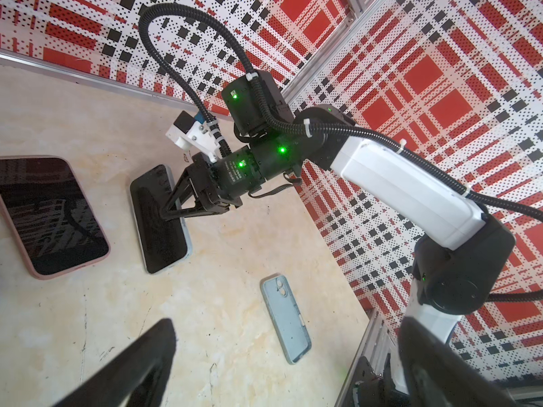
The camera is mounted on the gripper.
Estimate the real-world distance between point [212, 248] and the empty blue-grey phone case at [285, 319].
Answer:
They're about 19.8 centimetres apart.
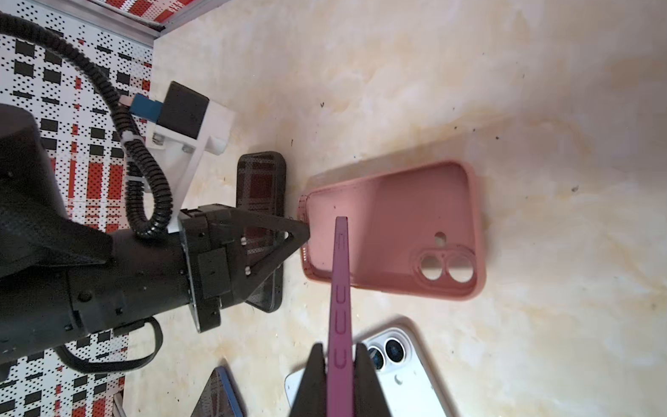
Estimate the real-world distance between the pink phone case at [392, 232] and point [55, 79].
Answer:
They're about 64.8 centimetres apart.
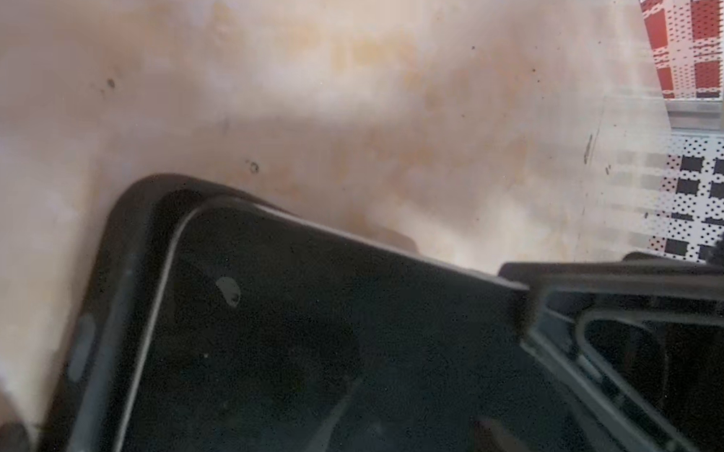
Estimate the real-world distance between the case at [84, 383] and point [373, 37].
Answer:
They're about 12.9 centimetres apart.
